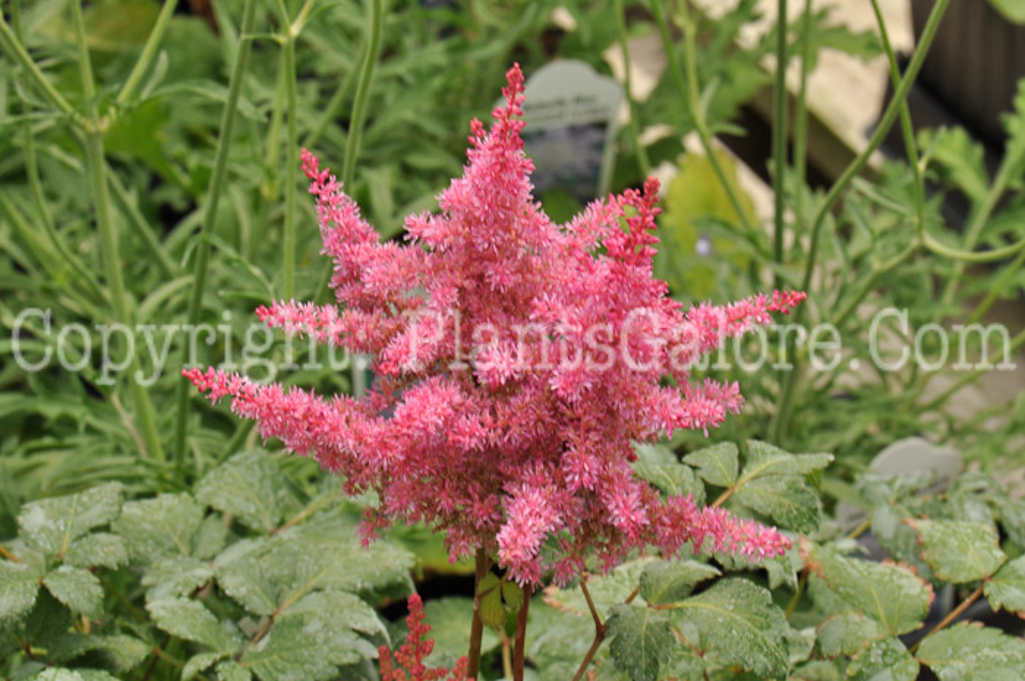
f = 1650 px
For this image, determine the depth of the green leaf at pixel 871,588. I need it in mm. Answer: Approx. 635 mm.
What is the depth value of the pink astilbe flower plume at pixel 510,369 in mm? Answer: Approx. 539 mm.
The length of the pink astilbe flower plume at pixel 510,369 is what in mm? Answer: Approx. 190 mm.
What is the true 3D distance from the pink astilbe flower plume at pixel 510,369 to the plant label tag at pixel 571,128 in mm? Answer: Approx. 413 mm.
